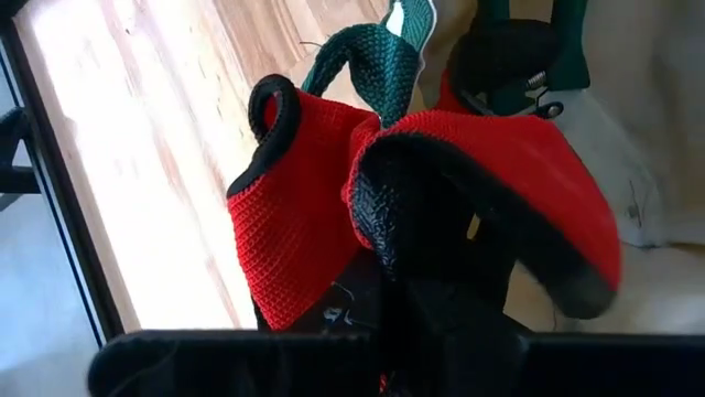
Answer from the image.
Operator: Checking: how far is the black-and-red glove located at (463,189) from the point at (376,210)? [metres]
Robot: 0.022 m
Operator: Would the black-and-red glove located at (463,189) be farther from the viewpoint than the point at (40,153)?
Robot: No
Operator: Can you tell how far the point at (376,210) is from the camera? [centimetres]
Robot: 8.3 cm
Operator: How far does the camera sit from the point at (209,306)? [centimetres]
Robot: 33.8 cm
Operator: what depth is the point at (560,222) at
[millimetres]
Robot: 88 mm
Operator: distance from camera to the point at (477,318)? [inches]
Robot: 2.4 in
